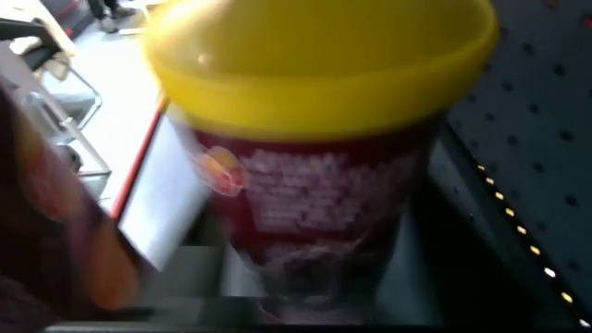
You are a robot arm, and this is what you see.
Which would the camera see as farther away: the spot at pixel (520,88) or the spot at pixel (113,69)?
the spot at pixel (113,69)
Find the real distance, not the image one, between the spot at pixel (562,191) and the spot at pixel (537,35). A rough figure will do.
9 centimeters
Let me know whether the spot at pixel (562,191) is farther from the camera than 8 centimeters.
yes
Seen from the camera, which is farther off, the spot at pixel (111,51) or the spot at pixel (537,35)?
the spot at pixel (111,51)
